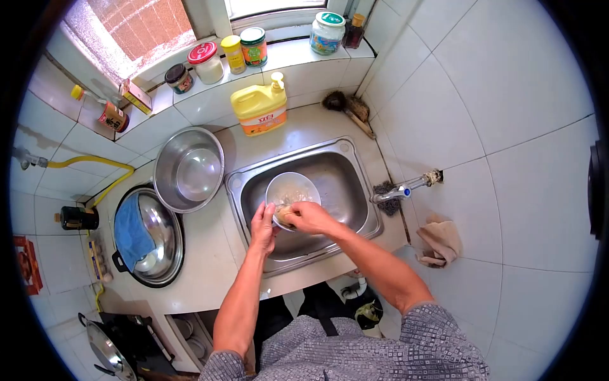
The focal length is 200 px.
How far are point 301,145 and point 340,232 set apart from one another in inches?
13.75

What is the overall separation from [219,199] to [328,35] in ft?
1.895

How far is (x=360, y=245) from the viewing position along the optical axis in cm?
38.7

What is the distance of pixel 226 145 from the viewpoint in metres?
0.633

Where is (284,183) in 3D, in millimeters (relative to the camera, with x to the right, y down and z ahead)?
(-70, -24, 584)

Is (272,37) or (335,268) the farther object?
(335,268)

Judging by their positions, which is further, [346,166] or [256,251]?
[346,166]

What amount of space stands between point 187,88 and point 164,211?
1.432 feet

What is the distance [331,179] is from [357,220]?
188 millimetres

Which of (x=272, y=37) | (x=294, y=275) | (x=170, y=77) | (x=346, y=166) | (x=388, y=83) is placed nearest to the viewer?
(x=170, y=77)

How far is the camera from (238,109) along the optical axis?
44.7cm

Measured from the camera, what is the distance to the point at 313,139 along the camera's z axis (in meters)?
0.655

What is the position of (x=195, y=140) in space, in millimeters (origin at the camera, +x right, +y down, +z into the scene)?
(-358, -162, 533)

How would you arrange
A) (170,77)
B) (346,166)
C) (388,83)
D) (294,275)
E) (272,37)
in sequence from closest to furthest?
1. (170,77)
2. (272,37)
3. (388,83)
4. (294,275)
5. (346,166)

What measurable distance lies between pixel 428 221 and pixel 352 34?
1.862ft

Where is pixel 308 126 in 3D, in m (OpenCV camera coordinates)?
(0.003, -0.228, 0.662)

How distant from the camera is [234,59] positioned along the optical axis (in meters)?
0.354

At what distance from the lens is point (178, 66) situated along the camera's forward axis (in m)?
0.318

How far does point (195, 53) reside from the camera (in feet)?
0.970

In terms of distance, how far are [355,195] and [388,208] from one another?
0.457 feet

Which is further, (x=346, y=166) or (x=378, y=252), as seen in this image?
(x=346, y=166)

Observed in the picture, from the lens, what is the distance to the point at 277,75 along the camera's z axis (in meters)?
0.400

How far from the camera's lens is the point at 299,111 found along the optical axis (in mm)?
670
